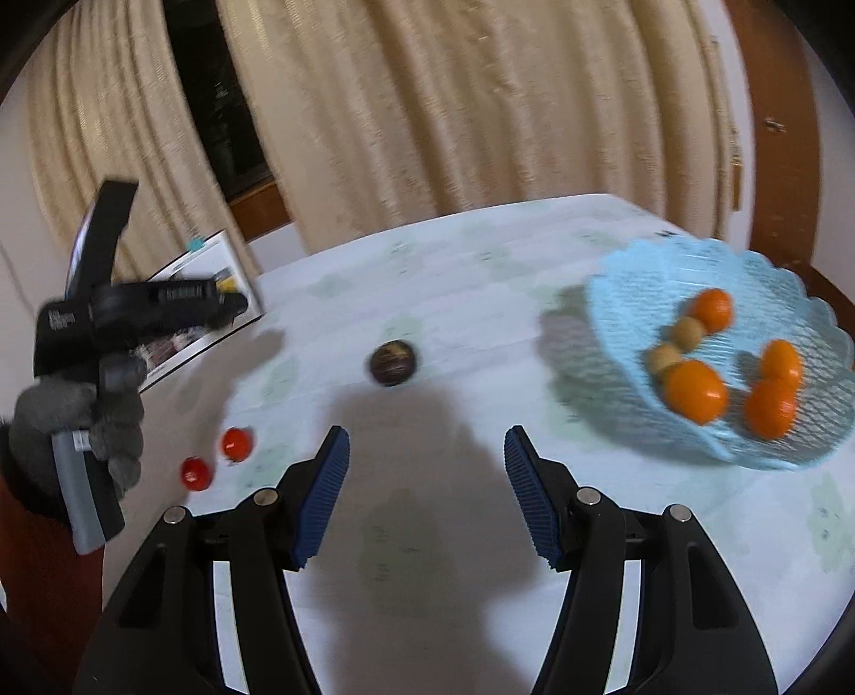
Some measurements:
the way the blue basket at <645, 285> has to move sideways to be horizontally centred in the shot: left.
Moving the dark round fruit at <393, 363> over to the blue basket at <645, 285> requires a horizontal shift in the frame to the right.
